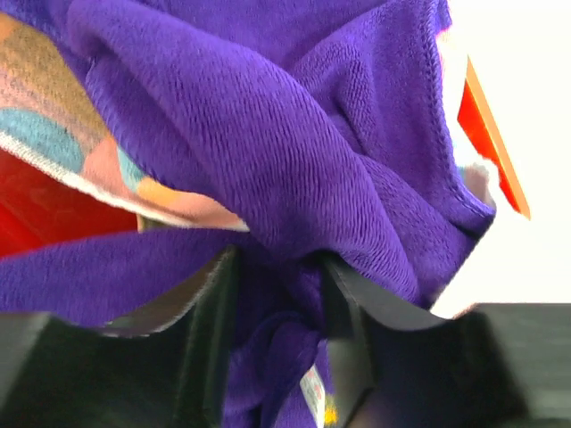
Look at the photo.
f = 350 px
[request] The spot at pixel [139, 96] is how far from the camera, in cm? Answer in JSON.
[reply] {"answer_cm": 12.5}
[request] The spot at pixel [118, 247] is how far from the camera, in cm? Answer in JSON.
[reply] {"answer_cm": 12.9}
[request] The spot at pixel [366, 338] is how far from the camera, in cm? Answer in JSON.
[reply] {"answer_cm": 6.4}
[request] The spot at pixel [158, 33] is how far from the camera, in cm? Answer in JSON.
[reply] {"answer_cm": 11.5}
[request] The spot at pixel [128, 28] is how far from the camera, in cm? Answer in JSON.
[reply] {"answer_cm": 11.5}
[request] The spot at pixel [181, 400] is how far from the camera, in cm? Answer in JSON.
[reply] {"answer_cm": 6.7}
